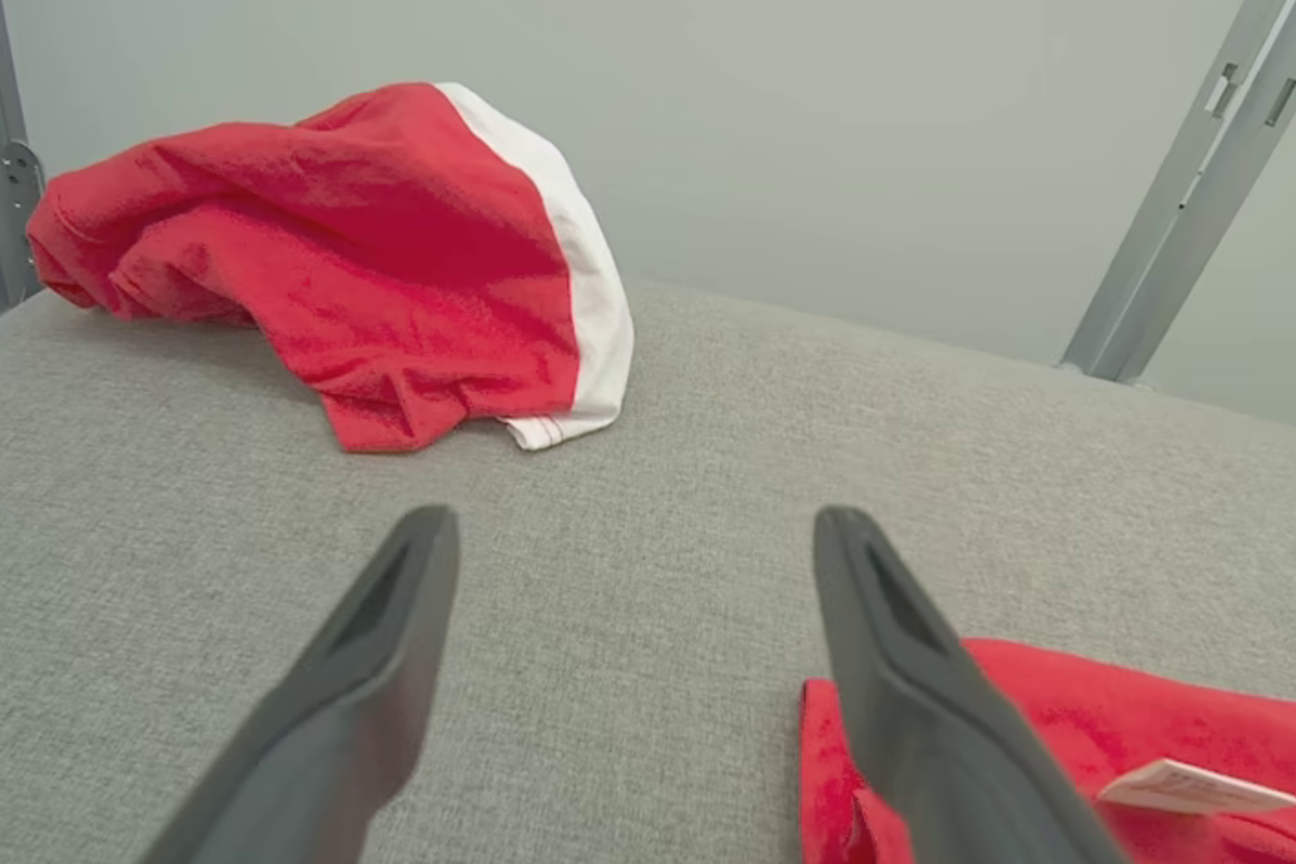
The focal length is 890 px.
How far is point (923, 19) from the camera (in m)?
0.66
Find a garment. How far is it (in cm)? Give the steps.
Pixel: (378, 230)
Endpoints: (294, 124), (368, 449)
Size in the image = sqrt((368 - 294)**2 + (449 - 124)**2) = 333 px
Real size ~ 11.6 cm
Distance = focal length * real size / size in the image = 890 * 11.6 / 333 = 31.0 cm
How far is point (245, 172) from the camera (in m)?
0.31
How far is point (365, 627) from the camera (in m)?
0.09
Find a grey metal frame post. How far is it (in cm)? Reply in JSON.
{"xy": [1253, 93], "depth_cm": 65.8}
